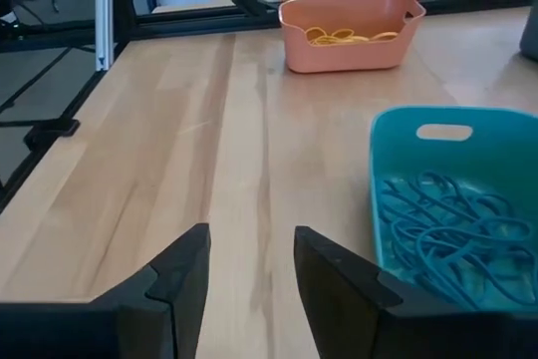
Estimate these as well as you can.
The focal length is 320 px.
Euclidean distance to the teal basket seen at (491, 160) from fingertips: 19.9 cm
